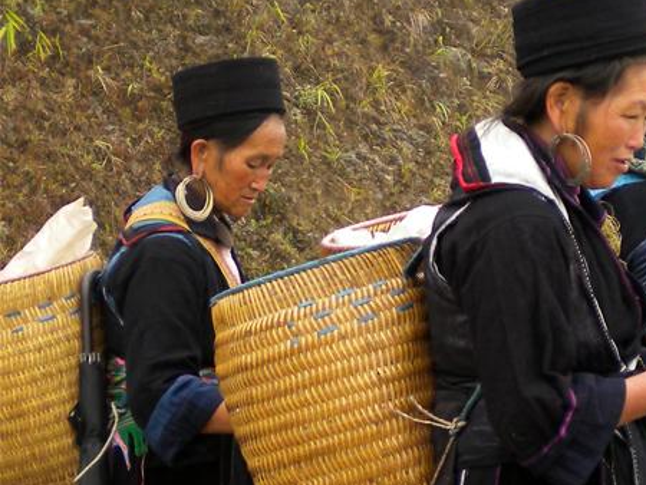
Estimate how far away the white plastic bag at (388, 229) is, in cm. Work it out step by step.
Opposite edges: (320, 245), (437, 212)
True size ≈ 24.8 cm
Size in the image = √((437 - 320)² + (245 - 212)²) = 122 px
Focal length ≈ 1470 px
Depth = focal length × true size / size in the image = 1470 × 24.8 / 122 = 298.8 cm
